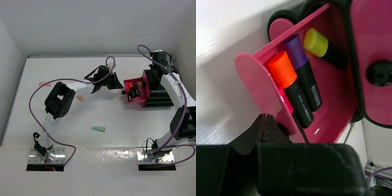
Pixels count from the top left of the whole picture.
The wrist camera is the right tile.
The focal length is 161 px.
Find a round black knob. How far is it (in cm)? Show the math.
Pixel: (381, 73)
Endpoints: (382, 60), (382, 86)
Apparent size = 86 - 60 = 26 px
True size: about 2.9 cm
Depth = focal length * true size / apparent size = 161 * 2.9 / 26 = 18.0 cm
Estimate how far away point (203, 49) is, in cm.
18.3
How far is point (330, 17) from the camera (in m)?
0.200
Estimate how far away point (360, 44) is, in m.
0.181
